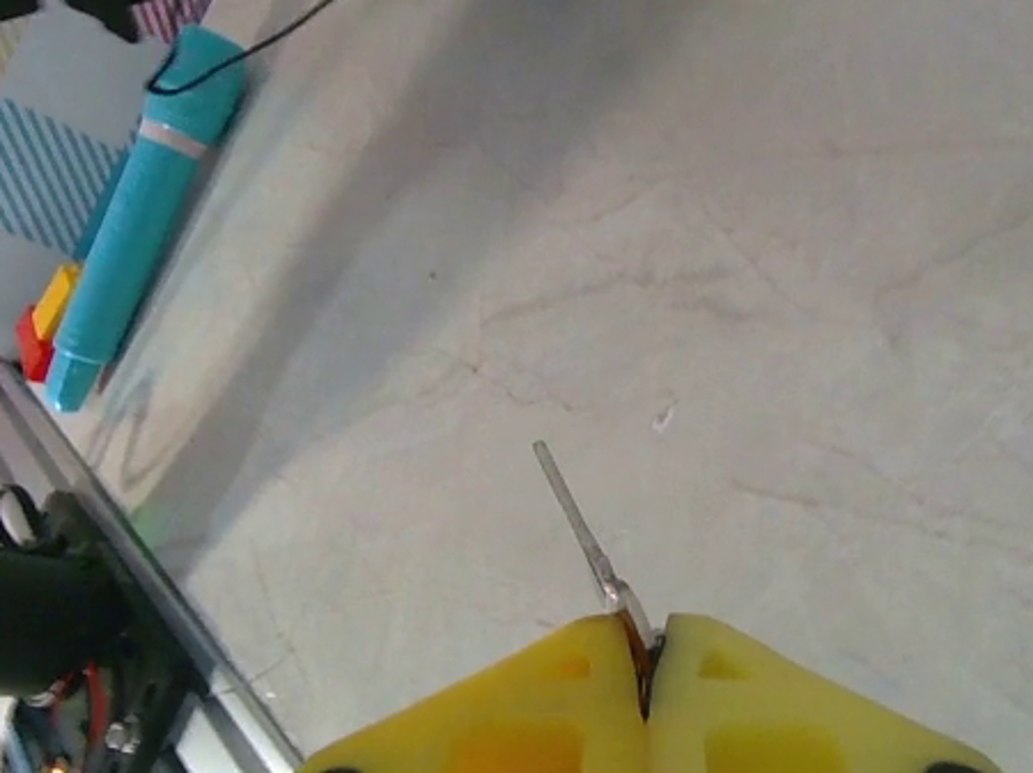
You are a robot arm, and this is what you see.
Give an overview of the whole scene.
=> A gripper holds a thin metallic item above a pale, scuffed surface. A marker-like object lies at the upper left beside small coloured pieces and patterned material, with a thin dark cable crossing its end. A metal rail and dark equipment with wires are visible at the lower left.
Length of the blue marker at (136,216) (longest side)? Reply in plain English.
=> around 22.9 cm
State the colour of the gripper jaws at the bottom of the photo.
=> The gripper jaws are yellow.
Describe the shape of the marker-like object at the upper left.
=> Long, roughly cylindrical, narrower at one end
